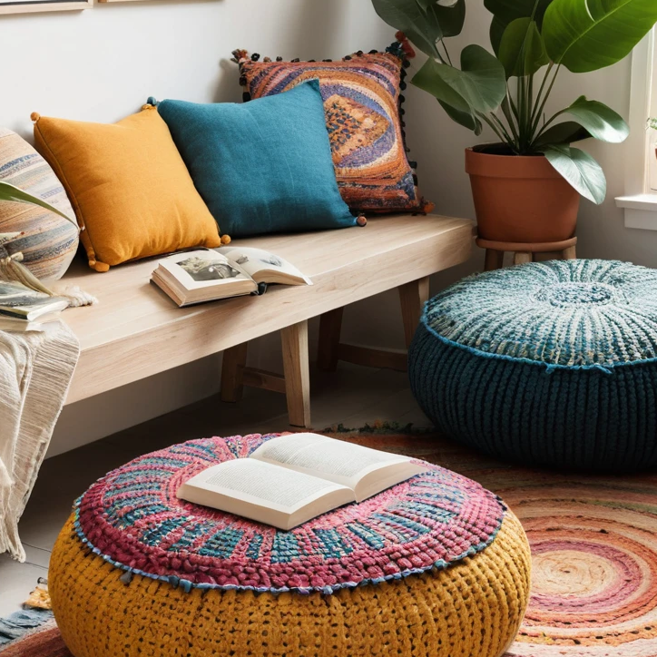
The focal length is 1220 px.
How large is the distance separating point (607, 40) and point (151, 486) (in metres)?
1.90

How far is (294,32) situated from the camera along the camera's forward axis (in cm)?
369

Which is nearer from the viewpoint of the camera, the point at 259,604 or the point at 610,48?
the point at 259,604

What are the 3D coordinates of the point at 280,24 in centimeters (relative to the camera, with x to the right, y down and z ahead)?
(-14, -91, 363)

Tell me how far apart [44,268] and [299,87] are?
109cm

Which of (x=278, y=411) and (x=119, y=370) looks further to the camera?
(x=278, y=411)

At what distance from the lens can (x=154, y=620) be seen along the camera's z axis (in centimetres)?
185

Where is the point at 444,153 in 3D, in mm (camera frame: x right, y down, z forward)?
(383, -578, 4034)

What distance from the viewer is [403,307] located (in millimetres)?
3555

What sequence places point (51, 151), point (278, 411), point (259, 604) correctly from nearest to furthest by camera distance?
point (259, 604) → point (51, 151) → point (278, 411)

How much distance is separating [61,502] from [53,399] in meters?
0.56

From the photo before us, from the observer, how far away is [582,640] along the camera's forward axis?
2.19 m

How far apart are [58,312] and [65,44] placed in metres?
0.83

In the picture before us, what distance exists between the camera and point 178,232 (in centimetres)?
304

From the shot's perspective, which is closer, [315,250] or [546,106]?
[315,250]

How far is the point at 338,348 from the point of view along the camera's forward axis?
378 cm

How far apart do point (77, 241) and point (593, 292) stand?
129 cm

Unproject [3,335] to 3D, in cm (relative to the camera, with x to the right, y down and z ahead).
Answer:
(-62, 1, 232)

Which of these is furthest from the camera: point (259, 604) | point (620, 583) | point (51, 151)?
point (51, 151)

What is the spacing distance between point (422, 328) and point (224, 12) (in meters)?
1.09

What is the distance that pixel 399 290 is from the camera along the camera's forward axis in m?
3.55

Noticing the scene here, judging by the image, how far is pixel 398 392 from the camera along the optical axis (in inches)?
143

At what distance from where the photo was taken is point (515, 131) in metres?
3.76
